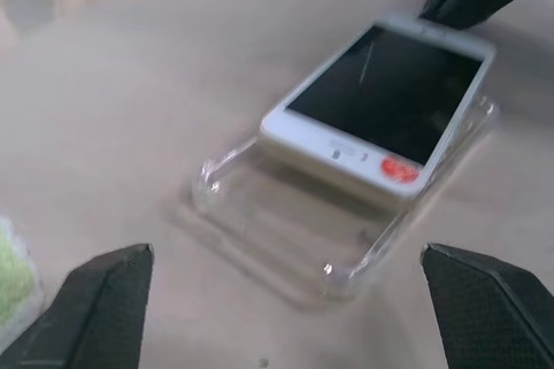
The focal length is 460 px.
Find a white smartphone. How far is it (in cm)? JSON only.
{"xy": [354, 124], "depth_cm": 15.2}
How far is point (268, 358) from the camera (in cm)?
11.1
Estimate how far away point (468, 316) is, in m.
0.083
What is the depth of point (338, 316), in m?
0.120
